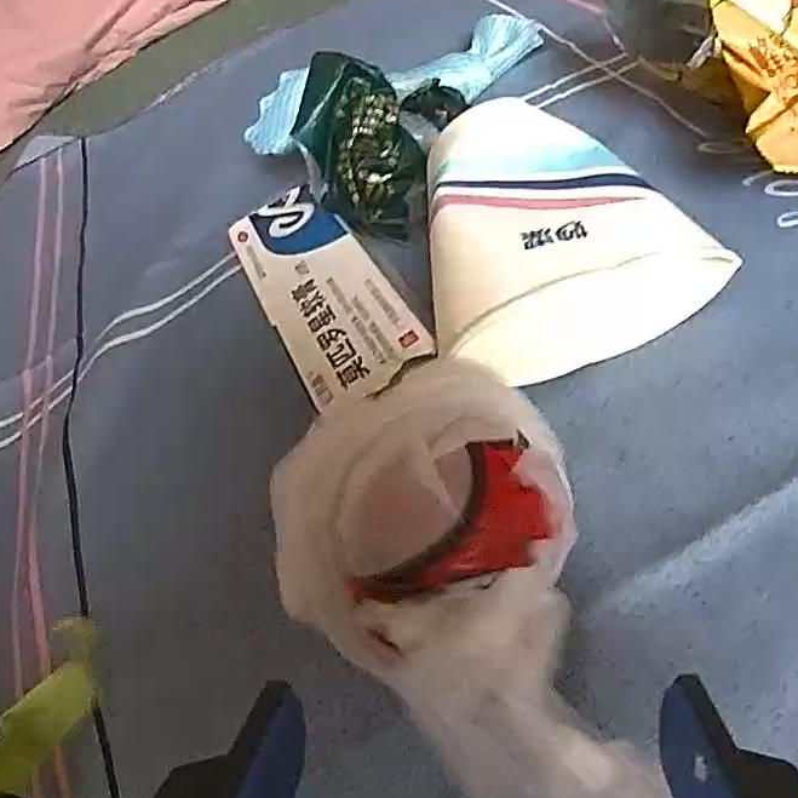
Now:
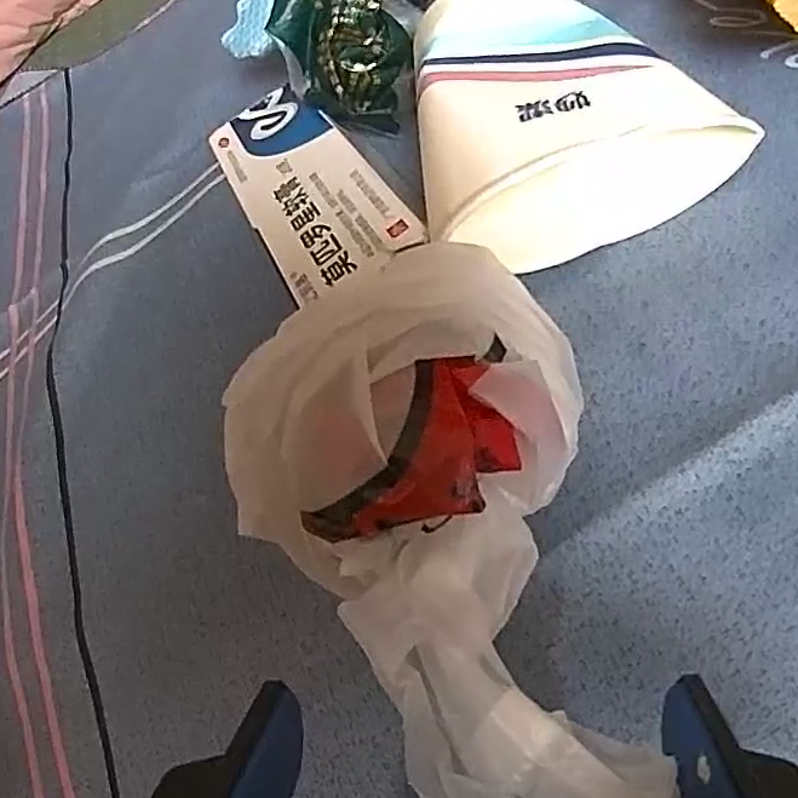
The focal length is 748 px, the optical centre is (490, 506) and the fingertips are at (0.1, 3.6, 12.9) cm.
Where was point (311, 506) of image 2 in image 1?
[372, 570]
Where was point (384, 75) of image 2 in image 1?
[397, 186]
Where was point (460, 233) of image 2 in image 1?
[466, 350]
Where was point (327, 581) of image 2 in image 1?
[358, 656]
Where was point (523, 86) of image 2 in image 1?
[527, 213]
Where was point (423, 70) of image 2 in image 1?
[437, 191]
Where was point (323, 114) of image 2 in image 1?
[340, 219]
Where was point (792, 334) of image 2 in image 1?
[757, 449]
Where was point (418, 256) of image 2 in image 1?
[431, 367]
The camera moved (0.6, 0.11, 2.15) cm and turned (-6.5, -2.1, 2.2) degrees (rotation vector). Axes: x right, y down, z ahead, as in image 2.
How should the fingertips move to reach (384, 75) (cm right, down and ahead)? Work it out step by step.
Match in image 1: (397, 186)
Lens distortion: too large to triangulate
Depth ≈ 21.7 cm
Right of the camera ≈ -3.5 cm
Down from the camera ≈ -14.3 cm
From the fingertips = (right, down, depth) - fingertips = (-3.5, -14.3, 21.7) - (0.1, 3.6, 12.9) = (-3.6, -17.9, 8.8) cm
Between the fingers? no
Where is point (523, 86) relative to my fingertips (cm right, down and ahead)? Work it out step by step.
Match in image 1: (527, 213)
Lens distortion: too large to triangulate
Depth ≈ 16.8 cm
Right of the camera ≈ 0.8 cm
Down from the camera ≈ -10.6 cm
From the fingertips = (right, down, depth) - fingertips = (0.8, -10.6, 16.8) - (0.1, 3.6, 12.9) = (0.7, -14.2, 3.9) cm
Between the fingers? no
